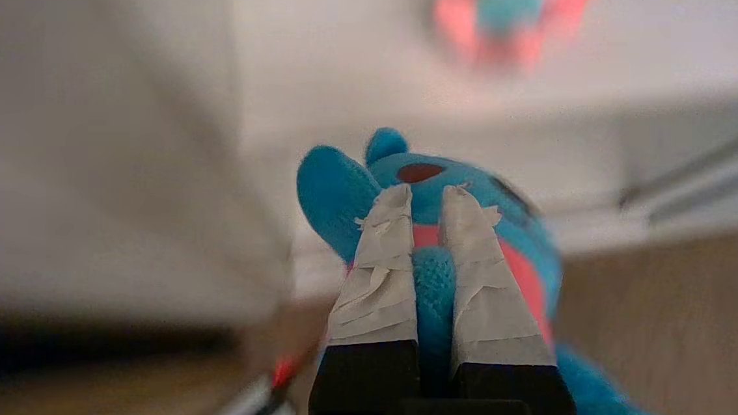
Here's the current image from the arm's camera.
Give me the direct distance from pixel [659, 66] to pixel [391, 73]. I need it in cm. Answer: 31.8
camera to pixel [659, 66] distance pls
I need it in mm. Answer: 486
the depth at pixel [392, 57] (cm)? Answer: 47.2
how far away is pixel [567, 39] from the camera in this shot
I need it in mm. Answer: 492
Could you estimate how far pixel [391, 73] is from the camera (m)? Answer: 0.465
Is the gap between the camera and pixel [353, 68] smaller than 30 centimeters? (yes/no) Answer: No.
